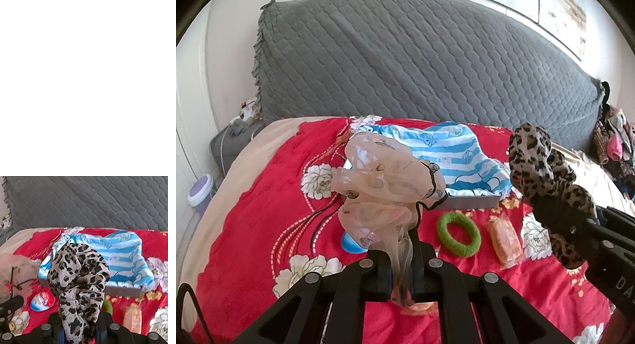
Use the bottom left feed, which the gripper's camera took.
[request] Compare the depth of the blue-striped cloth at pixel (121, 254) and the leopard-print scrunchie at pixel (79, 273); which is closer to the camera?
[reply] The leopard-print scrunchie
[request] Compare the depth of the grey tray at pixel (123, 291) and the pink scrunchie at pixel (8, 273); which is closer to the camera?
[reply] The pink scrunchie
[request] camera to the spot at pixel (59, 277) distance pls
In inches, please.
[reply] 4.4 in
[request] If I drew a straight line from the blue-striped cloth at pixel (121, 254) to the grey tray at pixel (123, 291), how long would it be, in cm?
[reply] 17.2 cm
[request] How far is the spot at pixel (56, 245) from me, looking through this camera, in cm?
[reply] 46.7 cm
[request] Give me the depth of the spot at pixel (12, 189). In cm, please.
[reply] 68.3 cm
